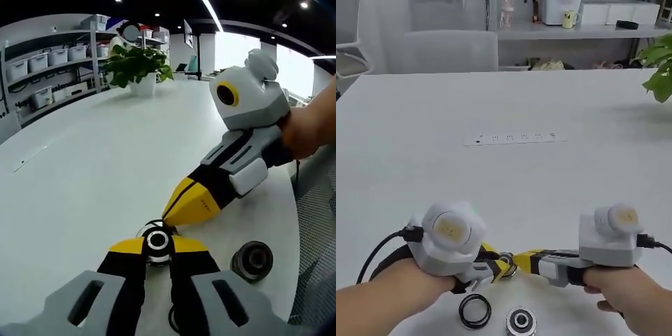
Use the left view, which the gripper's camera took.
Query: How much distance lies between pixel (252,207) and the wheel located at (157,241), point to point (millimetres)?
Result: Around 129 mm.
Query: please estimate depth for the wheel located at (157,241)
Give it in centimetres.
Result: Around 12.4 cm.
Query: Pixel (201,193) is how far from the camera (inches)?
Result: Roughly 4.5 in.
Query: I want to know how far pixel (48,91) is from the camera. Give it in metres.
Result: That's 1.364 m.
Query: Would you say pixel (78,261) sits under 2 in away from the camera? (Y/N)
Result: N
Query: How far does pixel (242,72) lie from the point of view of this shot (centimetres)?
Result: Maybe 10.2 cm.
